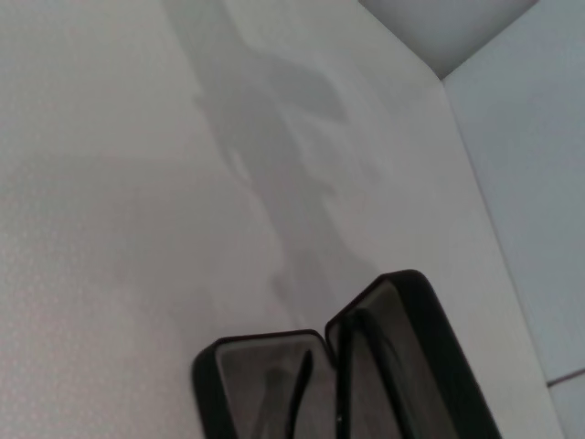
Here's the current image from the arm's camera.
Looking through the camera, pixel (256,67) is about 13.9 inches away.
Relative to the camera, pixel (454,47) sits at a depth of 24.9 inches.
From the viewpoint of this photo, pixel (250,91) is 13.1 inches away.
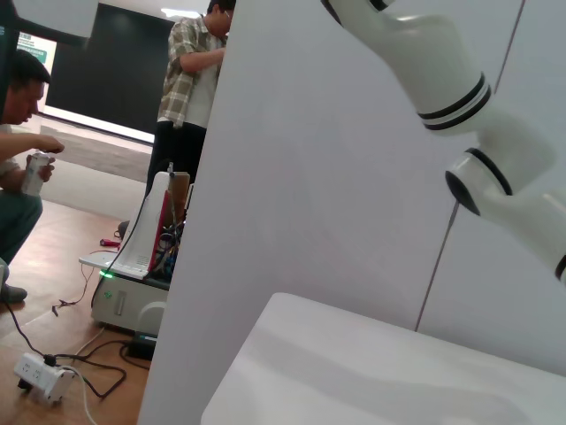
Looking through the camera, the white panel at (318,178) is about 29.6 inches away.
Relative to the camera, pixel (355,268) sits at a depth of 29.9 inches.
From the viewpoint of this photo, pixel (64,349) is 66.6 inches away.
